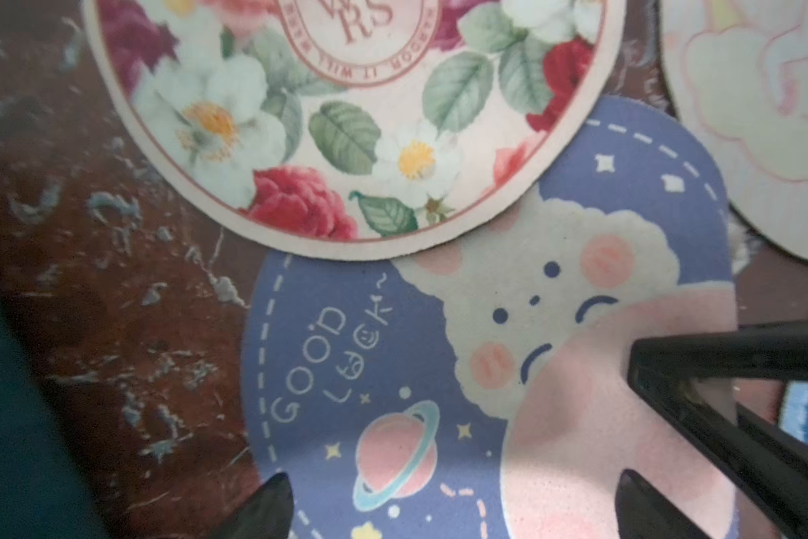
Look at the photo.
| offset from gripper axis to the rose-printed coaster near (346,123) | Left by 1.4 in; up by 3.3 in. |
| TCP to the rose-printed coaster along tool axis | 2.6 in. |
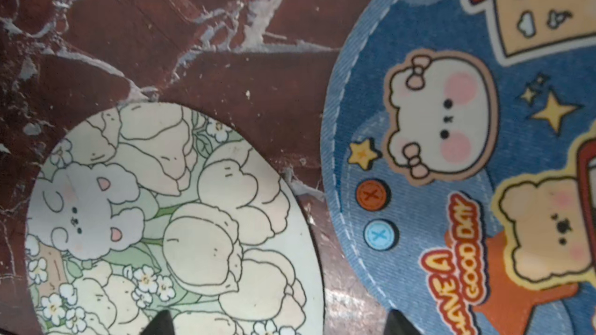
| offset from gripper axis to the blue denim coaster near (540,161) | Right by 4.0 in; up by 1.1 in. |
| TCP to the tulip bunny coaster near (175,239) along tool axis | 2.6 in. |
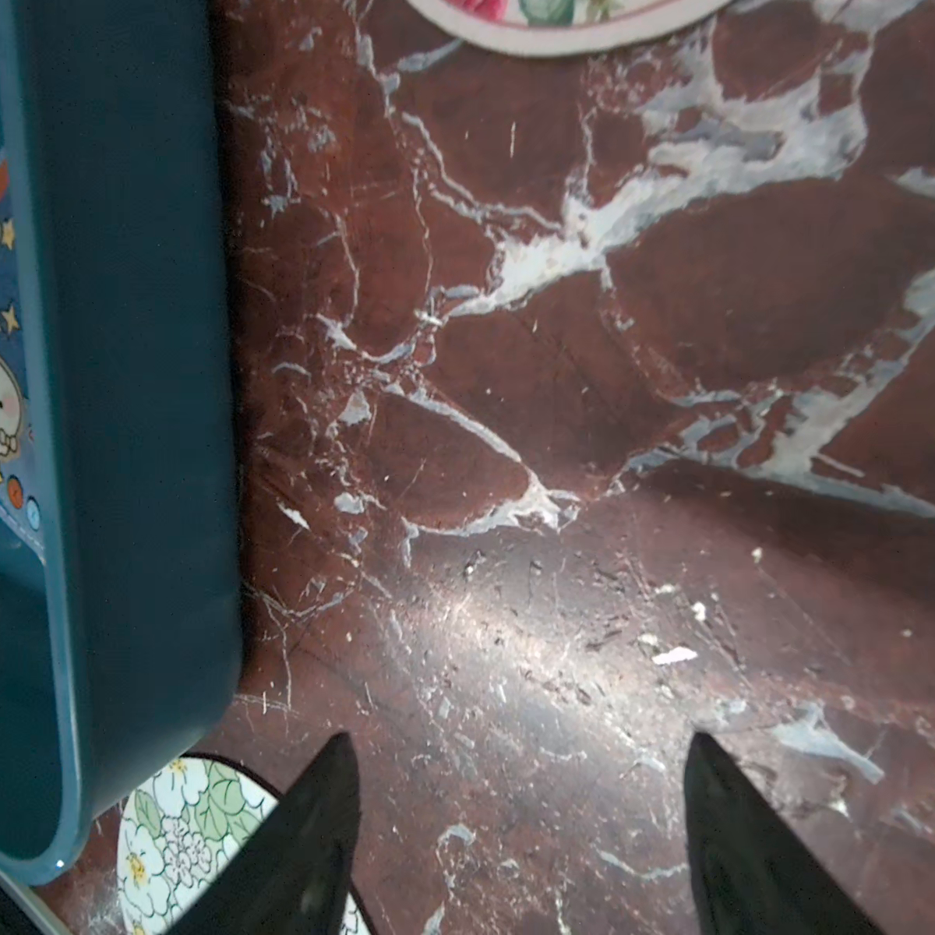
| offset from gripper axis to the box near (130,325) | Left by 4.4 in; up by 2.1 in. |
| TCP to the box near (130,325) along tool axis | 3.5 in. |
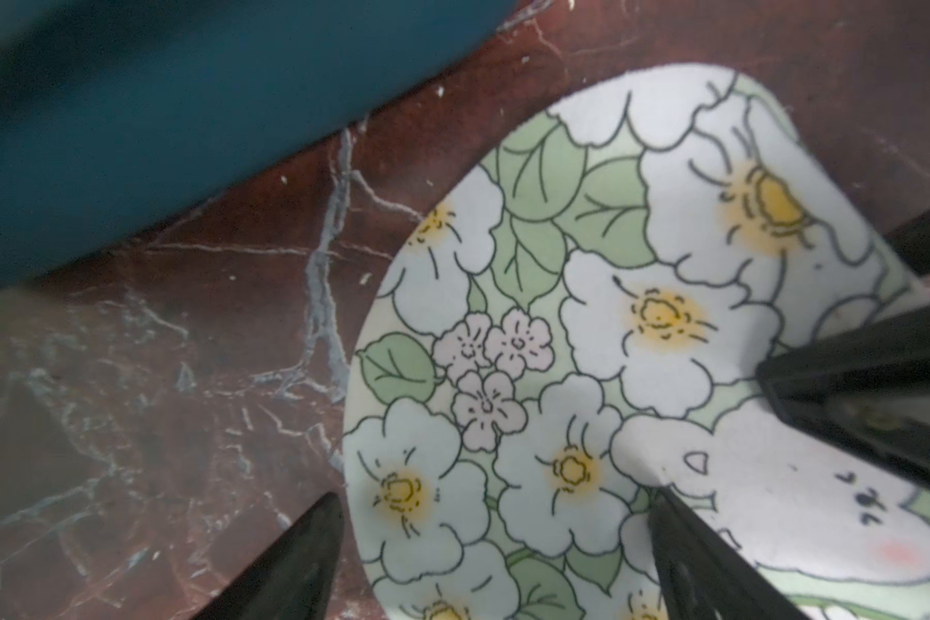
| offset from gripper axis to the floral coaster near (537,349) | Right by 0.5 in; up by 1.4 in. |
| TCP to the floral coaster near (537,349) along tool axis | 0.7 in. |
